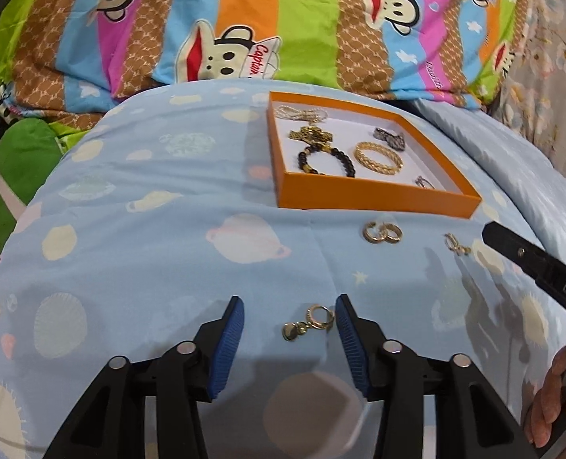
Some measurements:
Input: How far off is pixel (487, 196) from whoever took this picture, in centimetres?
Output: 26.2 cm
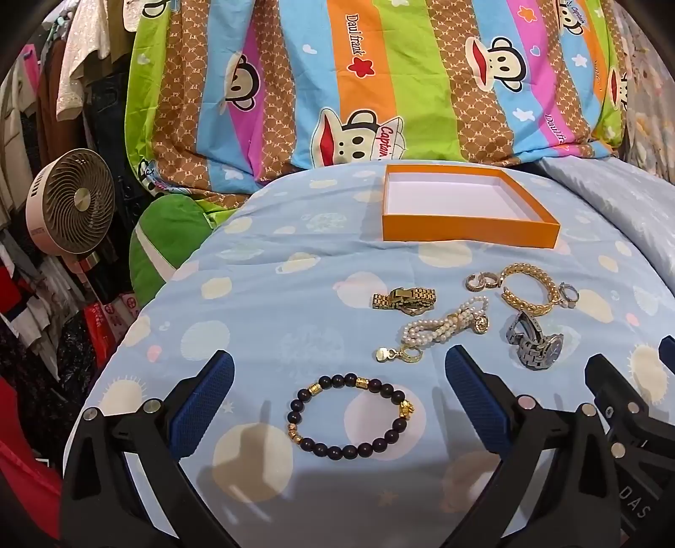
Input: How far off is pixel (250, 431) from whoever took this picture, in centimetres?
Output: 13.0 cm
